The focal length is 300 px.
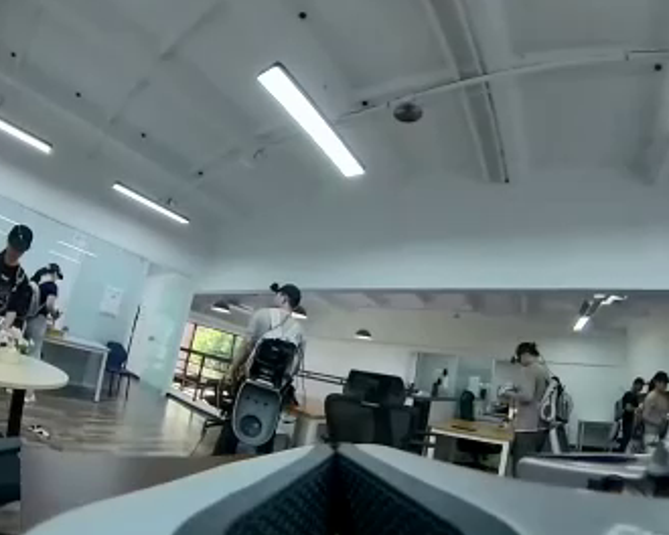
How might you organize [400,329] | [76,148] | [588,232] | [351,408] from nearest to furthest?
1. [351,408]
2. [588,232]
3. [76,148]
4. [400,329]

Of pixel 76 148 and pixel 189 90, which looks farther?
pixel 76 148

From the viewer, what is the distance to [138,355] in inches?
205.11

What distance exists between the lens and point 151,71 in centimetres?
288.3

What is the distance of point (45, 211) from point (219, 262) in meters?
3.085

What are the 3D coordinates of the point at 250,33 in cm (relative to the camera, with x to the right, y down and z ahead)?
(-74.2, -215.6, 241.1)

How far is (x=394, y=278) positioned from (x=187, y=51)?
332.8cm

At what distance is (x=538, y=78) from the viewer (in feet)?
6.917

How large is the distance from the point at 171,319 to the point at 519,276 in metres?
5.561

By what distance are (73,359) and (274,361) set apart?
376.7cm

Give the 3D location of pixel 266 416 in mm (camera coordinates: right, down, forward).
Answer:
(-486, 1063, 1993)

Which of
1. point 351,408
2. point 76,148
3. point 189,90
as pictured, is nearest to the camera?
point 351,408

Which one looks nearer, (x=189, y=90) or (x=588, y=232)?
(x=588, y=232)

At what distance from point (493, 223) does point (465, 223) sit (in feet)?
1.014

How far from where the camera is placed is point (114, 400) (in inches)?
144.22

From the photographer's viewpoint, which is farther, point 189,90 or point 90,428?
point 189,90

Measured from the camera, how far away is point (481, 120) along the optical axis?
2573 millimetres

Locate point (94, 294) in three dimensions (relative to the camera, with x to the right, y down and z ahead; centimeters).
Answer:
(-388.4, 36.6, 415.7)

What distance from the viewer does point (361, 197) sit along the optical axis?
13.825 feet

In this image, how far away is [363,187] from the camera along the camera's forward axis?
4.250 metres

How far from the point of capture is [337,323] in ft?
22.114

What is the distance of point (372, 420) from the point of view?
1.481 metres

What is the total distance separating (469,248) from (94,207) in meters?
5.522
